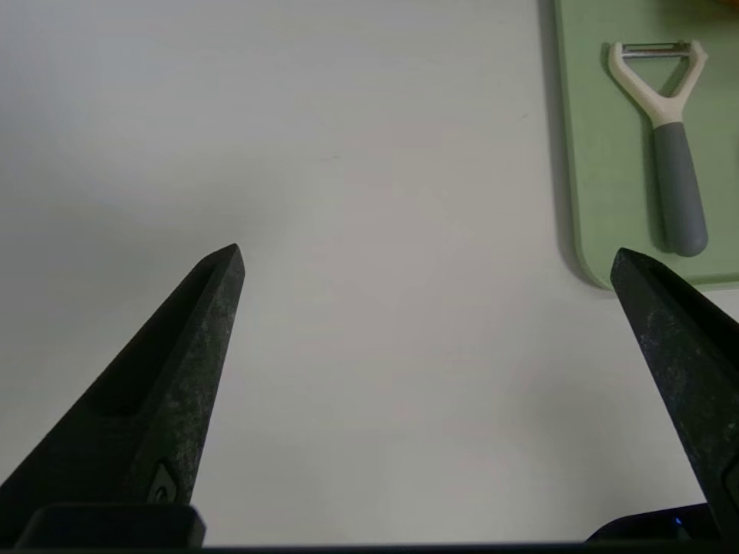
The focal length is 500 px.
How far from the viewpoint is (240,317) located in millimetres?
286

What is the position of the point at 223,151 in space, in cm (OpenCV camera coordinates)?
(-8.3, -7.2, 28.9)

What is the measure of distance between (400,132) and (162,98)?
138 millimetres

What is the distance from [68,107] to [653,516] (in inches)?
16.96

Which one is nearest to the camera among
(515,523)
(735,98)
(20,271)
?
(20,271)

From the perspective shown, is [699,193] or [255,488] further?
[699,193]

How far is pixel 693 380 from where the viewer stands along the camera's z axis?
0.290ft

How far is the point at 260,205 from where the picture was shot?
29.0 centimetres

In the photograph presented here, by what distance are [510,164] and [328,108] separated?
0.118m

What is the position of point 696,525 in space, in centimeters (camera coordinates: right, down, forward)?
(21.5, 16.4, 31.3)

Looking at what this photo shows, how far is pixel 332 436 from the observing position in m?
0.288

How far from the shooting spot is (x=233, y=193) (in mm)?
289

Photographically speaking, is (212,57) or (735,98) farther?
(735,98)

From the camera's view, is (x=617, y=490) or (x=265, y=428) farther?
(x=617, y=490)

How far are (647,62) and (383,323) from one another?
9.73 inches

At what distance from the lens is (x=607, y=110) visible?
1.035 feet

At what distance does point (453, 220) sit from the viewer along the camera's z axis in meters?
0.303

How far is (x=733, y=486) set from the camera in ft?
0.255

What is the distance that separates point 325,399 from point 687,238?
0.792 feet

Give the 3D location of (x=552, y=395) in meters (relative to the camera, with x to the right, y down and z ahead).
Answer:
(0.115, 0.074, 0.305)

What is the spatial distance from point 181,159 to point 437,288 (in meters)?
0.166

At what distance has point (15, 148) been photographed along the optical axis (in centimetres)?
27.7

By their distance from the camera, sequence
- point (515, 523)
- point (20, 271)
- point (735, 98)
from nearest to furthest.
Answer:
point (20, 271)
point (515, 523)
point (735, 98)
